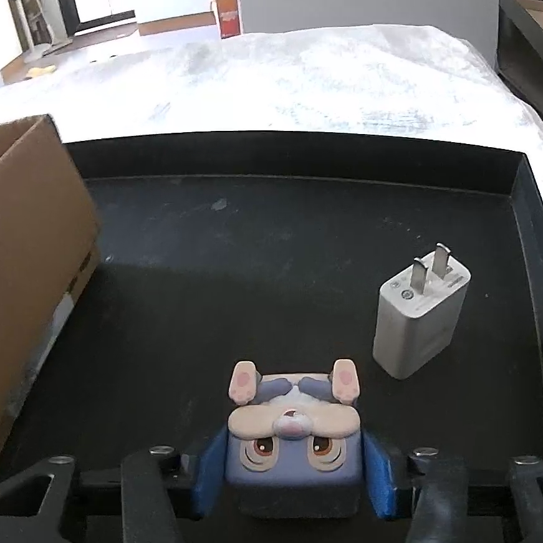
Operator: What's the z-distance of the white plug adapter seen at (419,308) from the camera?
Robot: About 16.3 cm.
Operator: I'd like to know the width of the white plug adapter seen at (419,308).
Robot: About 4.9 cm.
